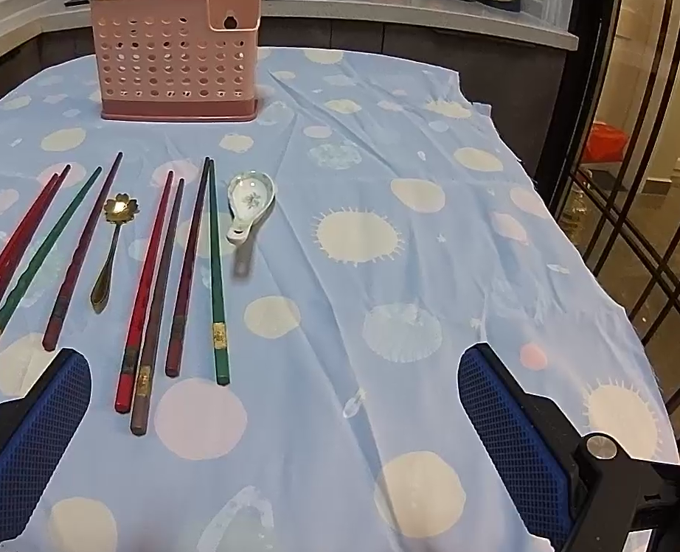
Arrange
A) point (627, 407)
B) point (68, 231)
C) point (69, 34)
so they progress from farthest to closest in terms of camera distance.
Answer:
point (69, 34), point (68, 231), point (627, 407)

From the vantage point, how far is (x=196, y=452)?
7.89 inches

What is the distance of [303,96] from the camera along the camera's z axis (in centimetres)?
54.1

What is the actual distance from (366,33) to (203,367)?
0.902 metres

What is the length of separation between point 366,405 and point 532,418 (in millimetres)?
152

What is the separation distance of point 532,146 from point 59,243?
120.5 cm

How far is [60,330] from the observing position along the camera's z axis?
0.237 meters

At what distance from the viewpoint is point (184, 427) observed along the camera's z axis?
20.9 cm

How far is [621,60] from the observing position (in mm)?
972

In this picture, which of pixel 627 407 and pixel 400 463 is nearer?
pixel 400 463

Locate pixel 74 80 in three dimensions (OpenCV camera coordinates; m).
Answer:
(-0.386, -0.284, 0.545)

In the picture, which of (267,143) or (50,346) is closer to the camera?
(50,346)

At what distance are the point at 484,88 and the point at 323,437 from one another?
1050 millimetres

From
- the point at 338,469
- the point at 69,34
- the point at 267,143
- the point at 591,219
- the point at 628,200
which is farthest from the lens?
the point at 591,219

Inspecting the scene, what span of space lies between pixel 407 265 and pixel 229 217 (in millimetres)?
139

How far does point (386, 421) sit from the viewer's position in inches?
8.97

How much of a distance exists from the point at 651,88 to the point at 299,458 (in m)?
1.115

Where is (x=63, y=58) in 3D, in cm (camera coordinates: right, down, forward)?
(-63.1, -49.6, 82.6)

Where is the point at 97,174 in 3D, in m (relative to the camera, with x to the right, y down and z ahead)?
(-0.218, -0.089, 0.365)

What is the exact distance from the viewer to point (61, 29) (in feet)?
2.527

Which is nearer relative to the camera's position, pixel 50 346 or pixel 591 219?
pixel 50 346

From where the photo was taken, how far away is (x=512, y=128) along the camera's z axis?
1.127 metres

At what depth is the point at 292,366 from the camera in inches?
9.71
